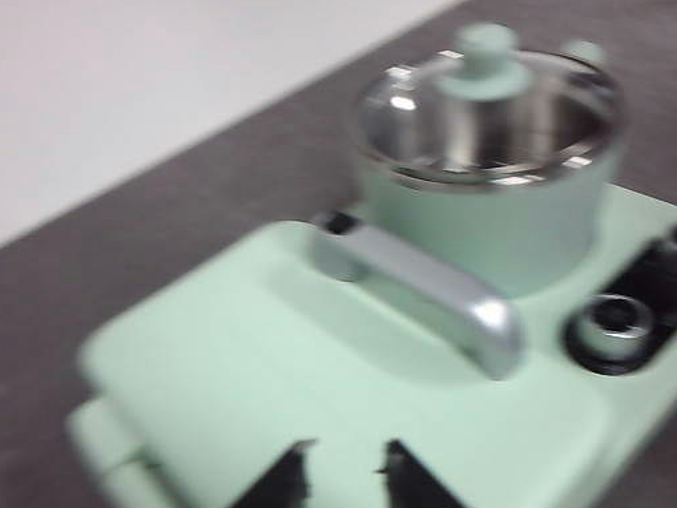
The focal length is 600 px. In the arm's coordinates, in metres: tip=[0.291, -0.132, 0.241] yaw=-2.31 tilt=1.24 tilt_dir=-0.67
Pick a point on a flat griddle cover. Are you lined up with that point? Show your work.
Flat griddle cover: at (310, 382)
Going straight down, the gripper lands: below the image
Offset right in the image: about -0.045 m
Offset up in the image: about 0.139 m
Image right, in the arm's axes = (cos(yaw), sin(yaw)) = (cos(-2.31), sin(-2.31)) = (-0.674, -0.739)
Image up, in the arm's axes = (-sin(yaw), cos(yaw)) = (0.739, -0.674)
Move = offset right * image right + offset up * image up = -0.045 * (-0.674, -0.739) + 0.139 * (0.739, -0.674) = (0.133, -0.060) m
Goal = tip + move = (0.291, -0.132) + (0.133, -0.060) = (0.424, -0.192) m
Distance to move = sqrt(0.133^2 + (-0.060)^2) = 0.146 m
Lined up (within 0.02 m)? 0.146 >= 0.02, so no
